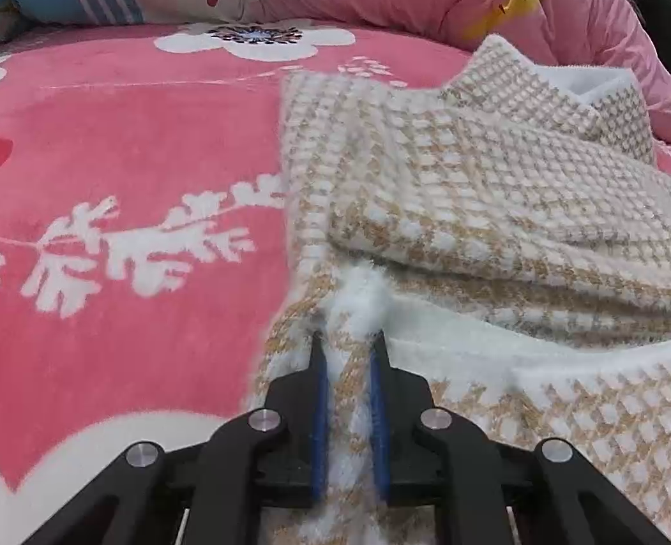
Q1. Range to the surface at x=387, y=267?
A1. 13.7cm.

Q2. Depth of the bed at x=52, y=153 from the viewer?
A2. 18.7cm.

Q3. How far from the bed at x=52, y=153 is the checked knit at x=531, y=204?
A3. 27.5cm.

